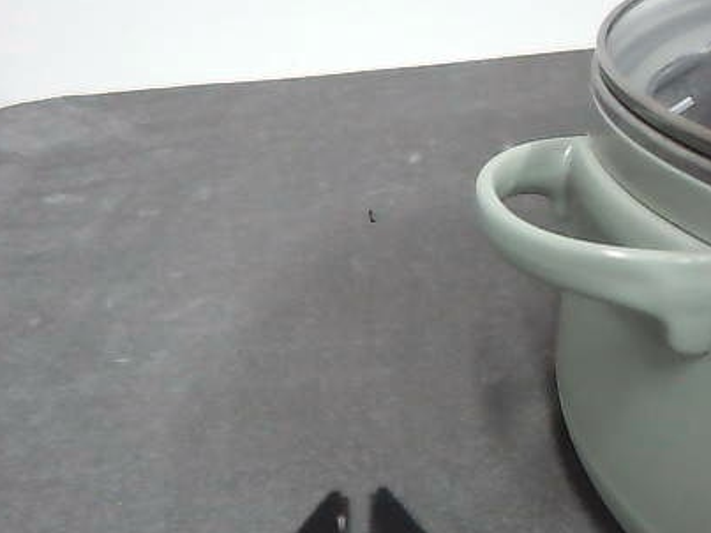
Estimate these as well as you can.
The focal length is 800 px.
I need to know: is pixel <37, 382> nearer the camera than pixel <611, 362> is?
No
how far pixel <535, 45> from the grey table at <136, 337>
47.9 centimeters
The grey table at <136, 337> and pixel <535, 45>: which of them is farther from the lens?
Pixel <535, 45>
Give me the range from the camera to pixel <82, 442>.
32.7 centimeters
